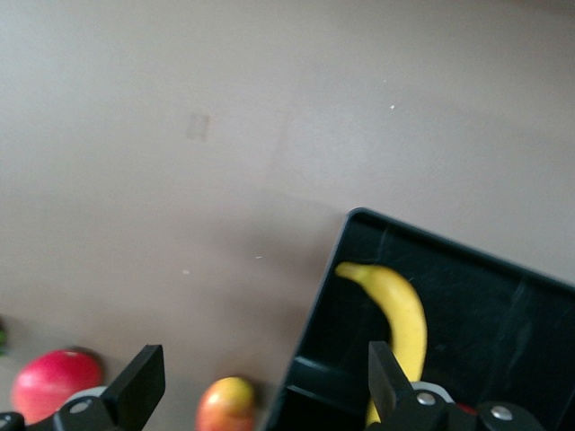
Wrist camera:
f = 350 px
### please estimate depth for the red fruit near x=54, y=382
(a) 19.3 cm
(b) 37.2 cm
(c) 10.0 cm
(b) 37.2 cm

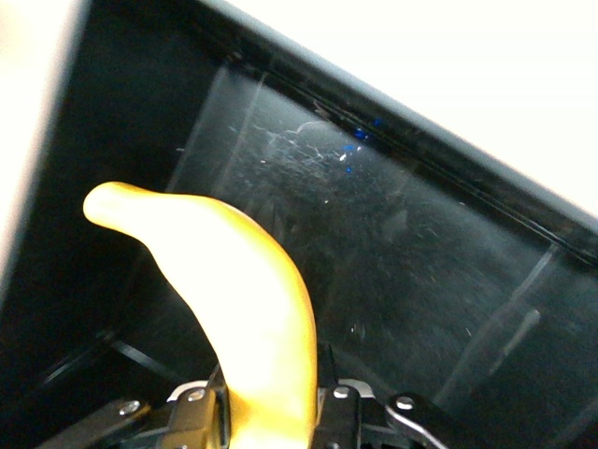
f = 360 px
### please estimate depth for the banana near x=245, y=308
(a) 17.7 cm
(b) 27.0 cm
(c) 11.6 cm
(c) 11.6 cm

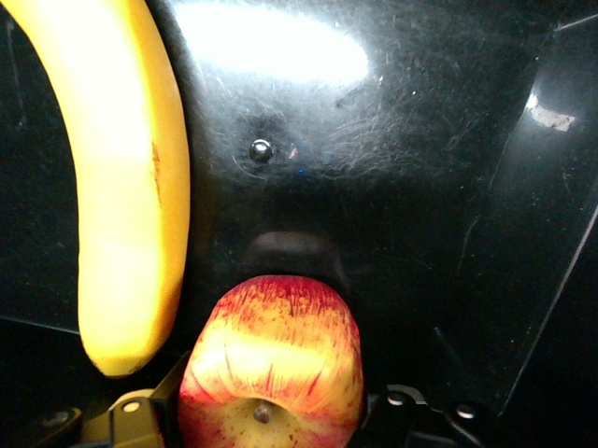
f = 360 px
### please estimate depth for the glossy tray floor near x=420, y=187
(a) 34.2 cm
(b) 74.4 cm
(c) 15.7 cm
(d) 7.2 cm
(c) 15.7 cm

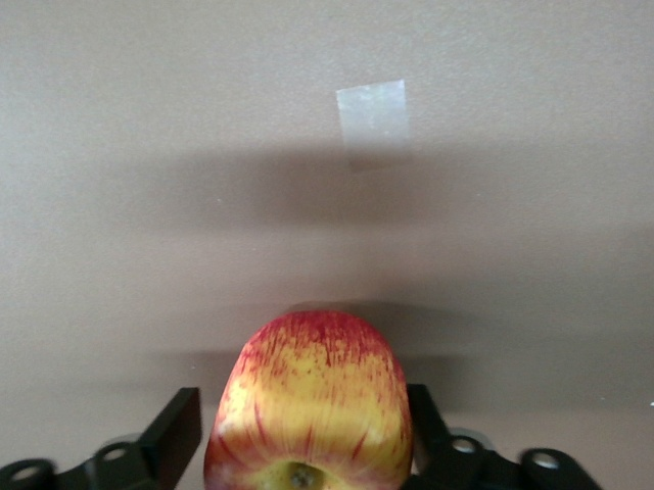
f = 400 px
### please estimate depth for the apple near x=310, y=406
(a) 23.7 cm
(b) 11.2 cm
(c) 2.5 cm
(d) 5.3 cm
(b) 11.2 cm

